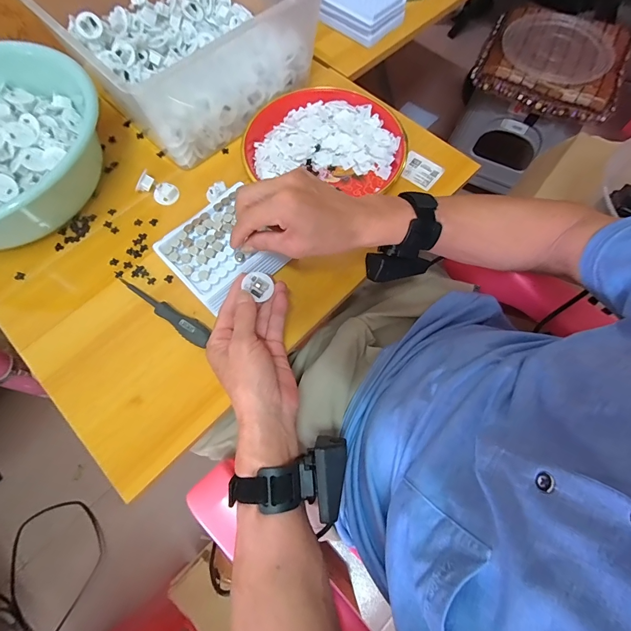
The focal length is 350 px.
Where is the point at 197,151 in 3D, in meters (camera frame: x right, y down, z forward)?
(-0.163, -0.226, 0.485)

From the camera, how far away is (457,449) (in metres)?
0.284

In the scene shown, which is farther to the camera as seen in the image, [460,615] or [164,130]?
[164,130]

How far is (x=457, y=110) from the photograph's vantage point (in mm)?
1236

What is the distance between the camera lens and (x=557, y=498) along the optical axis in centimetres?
19.7

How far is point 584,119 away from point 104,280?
992 mm

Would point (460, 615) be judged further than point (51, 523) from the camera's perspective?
No

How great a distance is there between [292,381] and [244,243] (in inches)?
5.86

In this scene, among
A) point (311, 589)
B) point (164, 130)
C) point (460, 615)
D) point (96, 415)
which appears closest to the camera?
point (460, 615)

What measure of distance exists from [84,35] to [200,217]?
334mm

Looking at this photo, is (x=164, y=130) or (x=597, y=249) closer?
(x=597, y=249)

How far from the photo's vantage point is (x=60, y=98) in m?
0.470

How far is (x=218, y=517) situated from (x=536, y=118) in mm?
1008

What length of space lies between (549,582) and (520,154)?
1008 mm

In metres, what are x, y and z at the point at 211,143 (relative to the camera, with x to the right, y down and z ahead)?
(-0.145, -0.241, 0.493)

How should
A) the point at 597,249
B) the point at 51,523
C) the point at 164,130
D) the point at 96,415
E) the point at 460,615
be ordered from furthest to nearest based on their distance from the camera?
the point at 51,523, the point at 164,130, the point at 96,415, the point at 597,249, the point at 460,615

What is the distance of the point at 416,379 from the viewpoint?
342mm

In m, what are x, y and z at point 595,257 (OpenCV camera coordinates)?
(0.246, -0.050, 0.309)

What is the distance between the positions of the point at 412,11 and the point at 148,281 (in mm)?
667

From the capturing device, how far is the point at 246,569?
0.281 meters

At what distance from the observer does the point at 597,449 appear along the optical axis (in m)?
0.201

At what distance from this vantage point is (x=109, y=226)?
46.1 cm

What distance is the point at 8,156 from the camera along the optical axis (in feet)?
1.462
